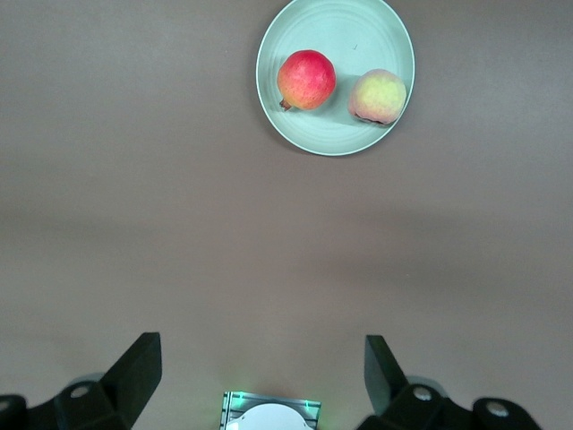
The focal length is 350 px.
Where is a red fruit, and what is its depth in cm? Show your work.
Pixel: (307, 76)
Edges: (306, 50), (306, 109)
Apparent span = 109 - 50 = 59 px
Real span ≈ 7.4 cm
Depth = focal length × real span / apparent span = 350 × 7.4 / 59 = 43.9 cm
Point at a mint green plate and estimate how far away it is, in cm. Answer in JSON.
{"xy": [361, 35], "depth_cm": 49.2}
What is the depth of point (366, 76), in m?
0.457
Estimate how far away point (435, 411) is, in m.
0.097
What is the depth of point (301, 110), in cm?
52.3
